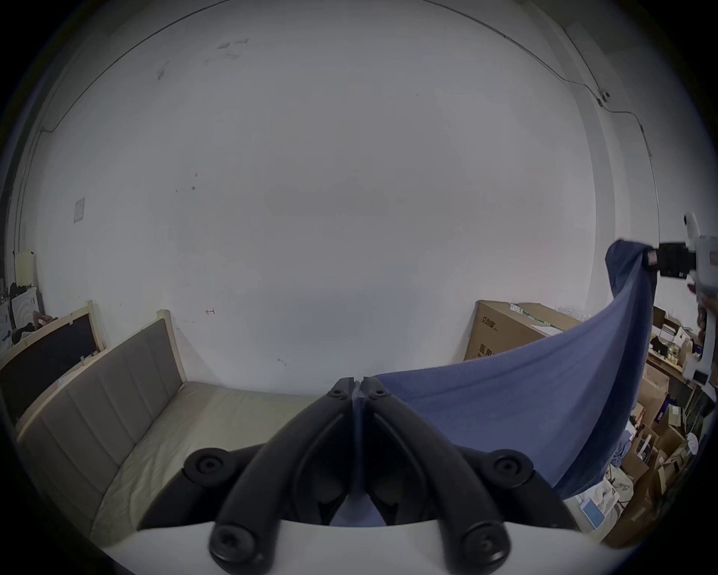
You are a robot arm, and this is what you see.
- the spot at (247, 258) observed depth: 78 cm
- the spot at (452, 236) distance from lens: 87 cm
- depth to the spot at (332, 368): 93 cm
